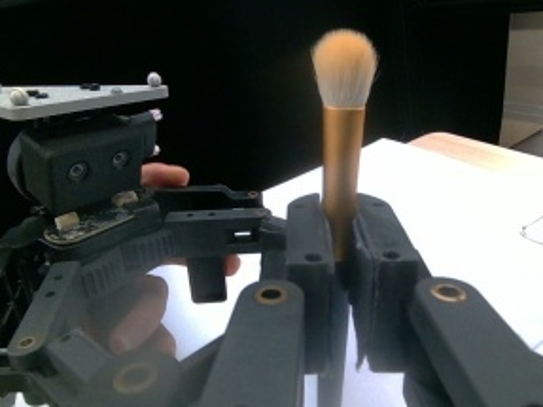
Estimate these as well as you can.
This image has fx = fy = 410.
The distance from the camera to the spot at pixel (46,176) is 17cm.
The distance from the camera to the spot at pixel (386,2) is 132cm.
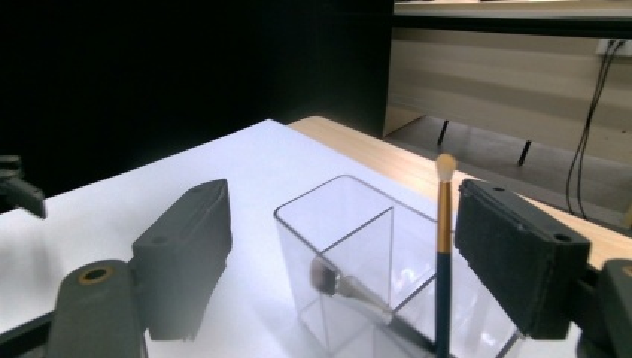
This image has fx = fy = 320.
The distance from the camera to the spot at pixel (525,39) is 112cm.
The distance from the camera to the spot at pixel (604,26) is 69cm.
